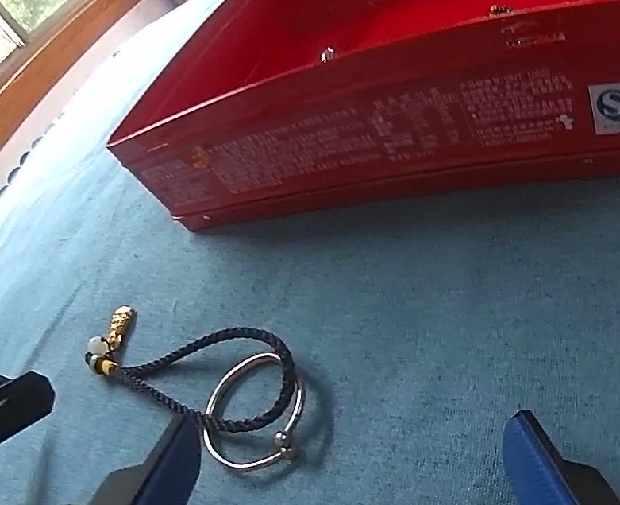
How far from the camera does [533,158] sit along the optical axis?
15.4 cm

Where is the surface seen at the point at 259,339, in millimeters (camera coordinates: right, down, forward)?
(-19, 32, 176)

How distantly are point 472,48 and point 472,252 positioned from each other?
2.70 inches

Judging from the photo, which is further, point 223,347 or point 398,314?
point 223,347

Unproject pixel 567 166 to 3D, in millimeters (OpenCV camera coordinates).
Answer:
(88, -31, 151)

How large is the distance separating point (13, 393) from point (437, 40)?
186 millimetres

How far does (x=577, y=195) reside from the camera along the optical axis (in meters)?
0.15

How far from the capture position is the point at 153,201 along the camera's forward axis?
1.024 ft

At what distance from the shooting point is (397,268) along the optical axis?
17.3cm

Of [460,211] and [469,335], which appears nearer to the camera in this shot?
[469,335]

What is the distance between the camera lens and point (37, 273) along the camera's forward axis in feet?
1.19

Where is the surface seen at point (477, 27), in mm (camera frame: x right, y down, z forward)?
(46, -65, 124)

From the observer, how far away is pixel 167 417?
188 millimetres

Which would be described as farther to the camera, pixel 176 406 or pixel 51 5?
pixel 51 5

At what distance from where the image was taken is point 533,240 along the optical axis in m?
0.15

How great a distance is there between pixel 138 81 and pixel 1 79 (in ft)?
3.96

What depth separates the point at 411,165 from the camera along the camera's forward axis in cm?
17.7

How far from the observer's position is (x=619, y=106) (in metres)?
0.12

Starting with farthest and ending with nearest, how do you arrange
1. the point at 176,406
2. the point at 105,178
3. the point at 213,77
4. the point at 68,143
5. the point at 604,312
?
the point at 68,143 > the point at 105,178 > the point at 213,77 > the point at 176,406 > the point at 604,312

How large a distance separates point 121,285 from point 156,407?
3.86 inches

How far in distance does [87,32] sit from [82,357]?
1734mm

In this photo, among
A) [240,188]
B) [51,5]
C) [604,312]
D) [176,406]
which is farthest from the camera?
[51,5]

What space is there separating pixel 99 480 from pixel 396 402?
0.463 ft
